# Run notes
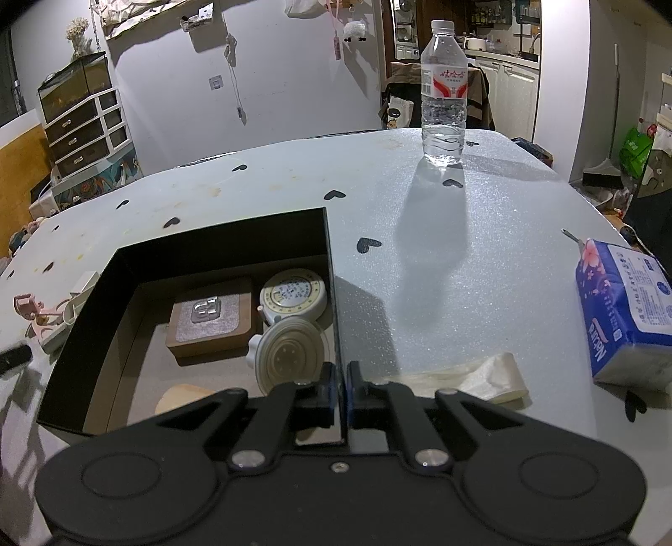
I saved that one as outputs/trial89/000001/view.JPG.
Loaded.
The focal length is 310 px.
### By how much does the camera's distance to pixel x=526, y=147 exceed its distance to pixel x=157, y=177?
37.5 inches

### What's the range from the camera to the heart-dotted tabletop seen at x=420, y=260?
10.9 inches

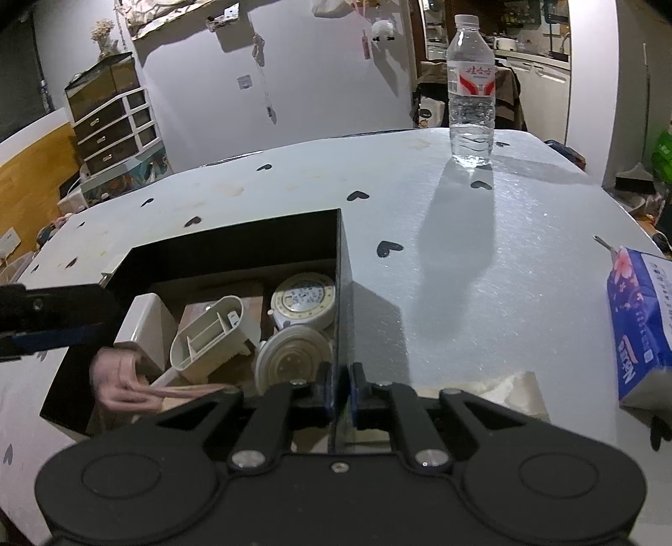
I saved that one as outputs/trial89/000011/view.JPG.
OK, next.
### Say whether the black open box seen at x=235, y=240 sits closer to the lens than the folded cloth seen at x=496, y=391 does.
no

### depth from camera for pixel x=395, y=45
35.5 inches

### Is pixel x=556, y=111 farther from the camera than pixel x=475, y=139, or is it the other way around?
pixel x=556, y=111

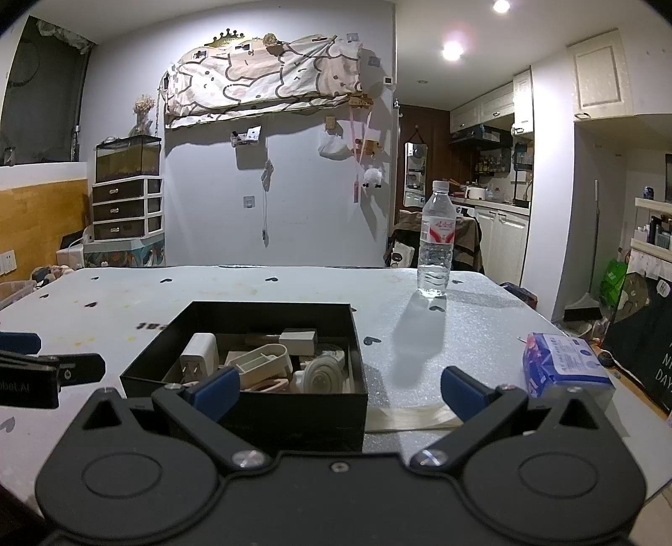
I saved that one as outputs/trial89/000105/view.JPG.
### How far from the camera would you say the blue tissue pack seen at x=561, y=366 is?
10.1 inches

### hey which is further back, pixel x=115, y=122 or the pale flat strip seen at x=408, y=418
pixel x=115, y=122

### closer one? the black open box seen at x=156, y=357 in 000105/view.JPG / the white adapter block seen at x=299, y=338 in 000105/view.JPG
the black open box

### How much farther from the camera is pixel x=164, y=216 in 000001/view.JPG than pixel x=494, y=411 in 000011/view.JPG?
13.2 inches

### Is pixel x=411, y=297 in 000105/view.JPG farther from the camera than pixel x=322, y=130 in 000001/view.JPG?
no

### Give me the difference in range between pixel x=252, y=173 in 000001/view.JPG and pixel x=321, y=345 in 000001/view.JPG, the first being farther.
10.9 inches

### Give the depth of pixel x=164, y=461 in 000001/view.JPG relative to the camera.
1.9 inches

